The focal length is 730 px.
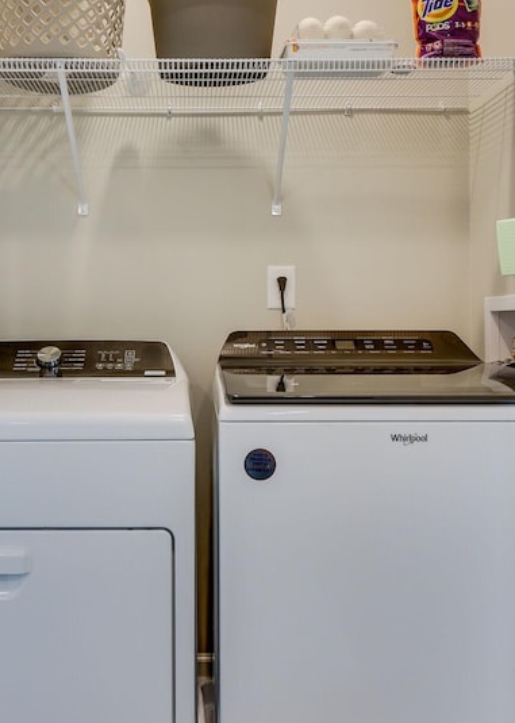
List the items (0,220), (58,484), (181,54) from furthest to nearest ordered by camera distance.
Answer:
(0,220)
(181,54)
(58,484)

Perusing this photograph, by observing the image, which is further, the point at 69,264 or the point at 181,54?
the point at 69,264

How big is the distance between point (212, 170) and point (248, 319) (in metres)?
0.42

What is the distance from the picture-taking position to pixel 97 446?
1.20 metres

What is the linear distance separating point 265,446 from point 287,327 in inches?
33.0

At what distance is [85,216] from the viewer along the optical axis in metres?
2.01

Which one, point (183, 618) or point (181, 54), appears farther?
point (181, 54)

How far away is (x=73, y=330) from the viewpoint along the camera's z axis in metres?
2.01

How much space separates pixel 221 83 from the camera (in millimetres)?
1777

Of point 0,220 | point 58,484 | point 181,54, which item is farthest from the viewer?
point 0,220

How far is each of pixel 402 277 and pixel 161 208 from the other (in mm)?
700

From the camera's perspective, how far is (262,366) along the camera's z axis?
5.43ft

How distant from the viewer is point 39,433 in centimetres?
120

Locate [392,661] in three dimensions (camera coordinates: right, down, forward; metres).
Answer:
(0.22, 0.50, 1.26)

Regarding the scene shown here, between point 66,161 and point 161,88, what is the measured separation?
328mm

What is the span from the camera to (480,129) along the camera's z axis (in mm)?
2008

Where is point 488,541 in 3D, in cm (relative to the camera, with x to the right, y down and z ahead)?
(38, 30, 127)

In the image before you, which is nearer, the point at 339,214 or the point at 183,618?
the point at 183,618

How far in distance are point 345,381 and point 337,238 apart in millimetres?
780

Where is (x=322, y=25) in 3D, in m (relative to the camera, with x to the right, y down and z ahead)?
(0.15, -0.81, 1.79)

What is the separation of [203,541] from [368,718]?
942 millimetres

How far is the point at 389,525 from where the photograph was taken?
1.26 metres

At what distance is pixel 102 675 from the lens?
3.93ft
